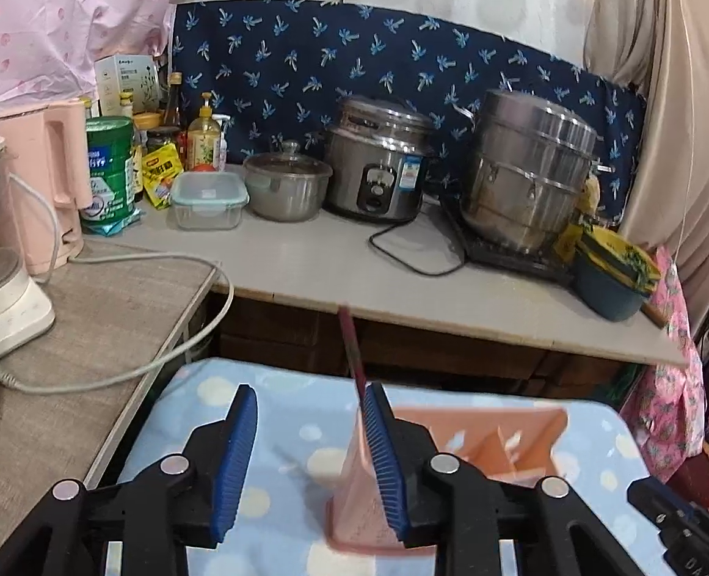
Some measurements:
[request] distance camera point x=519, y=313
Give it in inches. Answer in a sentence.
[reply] The distance between the lens and point x=519, y=313 is 25.2 in.
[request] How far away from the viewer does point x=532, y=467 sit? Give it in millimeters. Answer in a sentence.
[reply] The depth of point x=532, y=467 is 289 mm.
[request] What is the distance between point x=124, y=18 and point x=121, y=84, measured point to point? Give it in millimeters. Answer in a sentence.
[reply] The distance separating point x=124, y=18 and point x=121, y=84 is roughly 176 mm.
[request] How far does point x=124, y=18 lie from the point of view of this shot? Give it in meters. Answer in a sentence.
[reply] Along the camera's viewing axis, point x=124, y=18 is 0.585 m out.
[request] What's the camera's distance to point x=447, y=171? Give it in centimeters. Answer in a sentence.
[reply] The camera is separated from point x=447, y=171 by 105.4 cm.
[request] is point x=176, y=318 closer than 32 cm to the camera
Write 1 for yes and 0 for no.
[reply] 0
